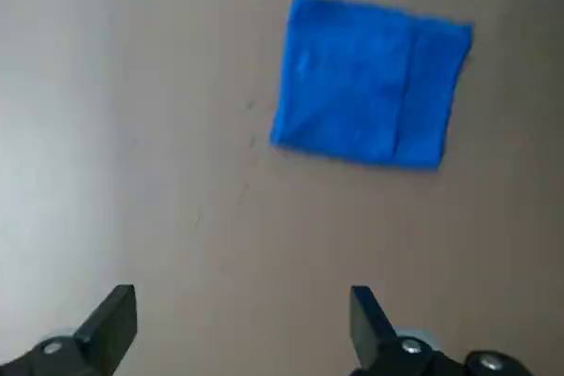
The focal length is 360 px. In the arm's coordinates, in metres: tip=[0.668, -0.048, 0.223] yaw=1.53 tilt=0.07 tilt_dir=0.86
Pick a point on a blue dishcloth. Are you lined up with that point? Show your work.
Blue dishcloth: at (369, 75)
Spot straight below the gripper: (246, 182)
Offset right in the image ~ 0.118 m
Offset up in the image ~ 0.105 m
Image right, in the arm's axes = (cos(yaw), sin(yaw)) = (cos(1.53), sin(1.53)) = (0.041, 0.999)
Image up, in the arm's axes = (-sin(yaw), cos(yaw)) = (-0.999, 0.041)
Move = offset right * image right + offset up * image up = 0.118 * (0.041, 0.999) + 0.105 * (-0.999, 0.041) = (-0.100, 0.122) m
Goal = tip + move = (0.668, -0.048) + (-0.100, 0.122) = (0.568, 0.074) m
Length of the move = sqrt((-0.100)**2 + 0.122**2) = 0.158 m
Lined up (within 0.02 m)? 0.158 >= 0.02, so no
